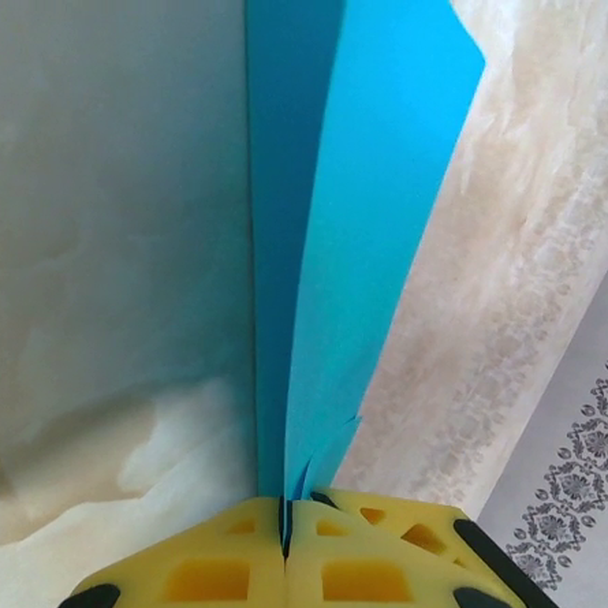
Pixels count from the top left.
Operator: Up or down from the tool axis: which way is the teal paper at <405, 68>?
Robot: In gripper coordinates, the vertical direction toward the teal paper at <405, 68> is up.
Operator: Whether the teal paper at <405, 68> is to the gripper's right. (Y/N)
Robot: Y
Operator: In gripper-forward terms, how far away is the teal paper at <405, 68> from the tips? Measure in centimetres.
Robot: The along-axis distance from the fingertips to the teal paper at <405, 68> works out to 5.8 centimetres.
